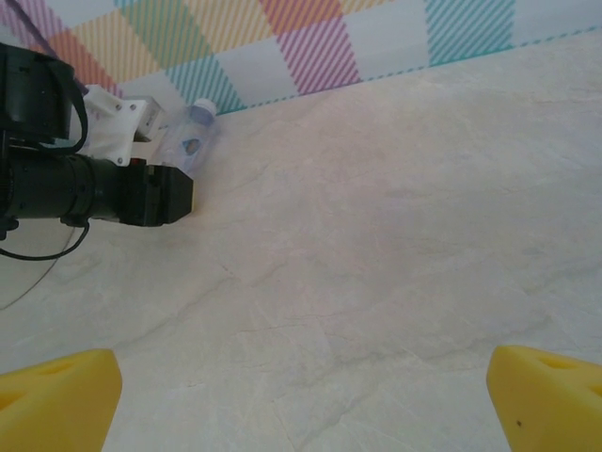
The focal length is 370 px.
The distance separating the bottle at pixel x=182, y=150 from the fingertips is 44 cm.
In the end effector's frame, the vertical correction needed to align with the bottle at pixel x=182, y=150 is 5 cm down.
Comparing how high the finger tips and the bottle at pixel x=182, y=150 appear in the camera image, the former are lower.
